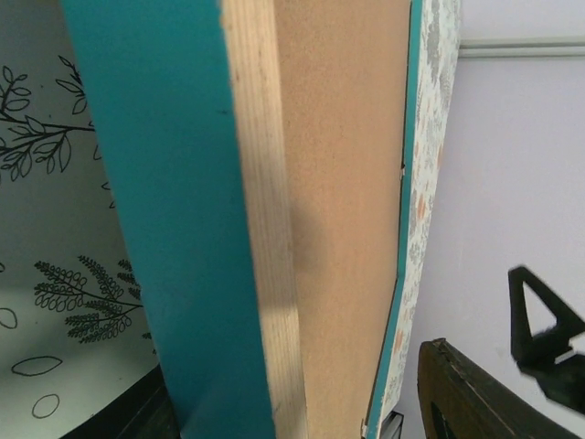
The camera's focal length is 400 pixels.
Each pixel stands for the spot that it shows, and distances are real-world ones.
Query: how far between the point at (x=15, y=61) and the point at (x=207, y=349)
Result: 67 millimetres
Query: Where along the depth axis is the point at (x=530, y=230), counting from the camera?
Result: 678 millimetres
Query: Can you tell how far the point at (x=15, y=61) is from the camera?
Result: 79 millimetres
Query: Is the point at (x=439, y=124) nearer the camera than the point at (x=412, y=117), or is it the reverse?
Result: The point at (x=412, y=117)
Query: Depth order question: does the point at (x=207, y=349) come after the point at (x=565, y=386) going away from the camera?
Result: No
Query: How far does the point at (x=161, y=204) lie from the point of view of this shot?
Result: 57 millimetres
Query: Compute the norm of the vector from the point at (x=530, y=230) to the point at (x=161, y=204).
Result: 761 millimetres
